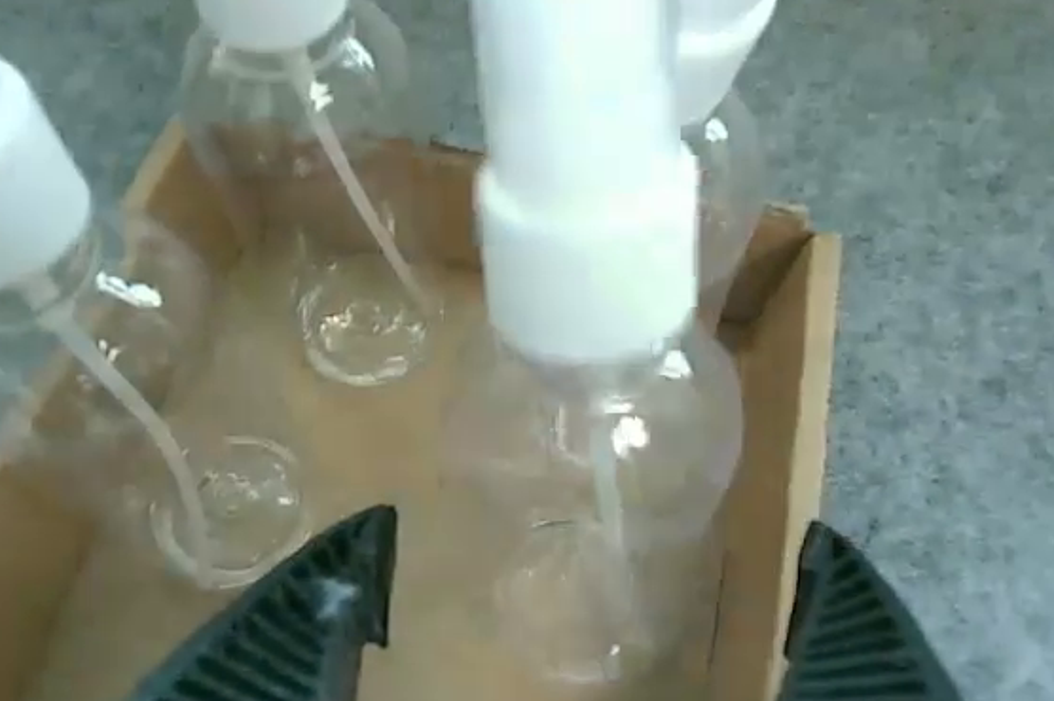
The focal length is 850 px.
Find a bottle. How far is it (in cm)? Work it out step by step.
Position in the image: (298, 116)
Edge pixels: (201, 161), (412, 125)
Apparent size = √((412 - 201)² + (161 - 125)²) = 214 px
Actual size ≈ 3.8 cm
Depth = focal length · actual size / apparent size = 850 · 3.8 / 214 = 15.1 cm
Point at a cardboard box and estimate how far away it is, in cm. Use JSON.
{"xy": [27, 622], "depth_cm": 17.7}
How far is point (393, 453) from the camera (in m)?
0.203
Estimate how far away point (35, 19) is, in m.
0.276
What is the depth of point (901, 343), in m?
0.213
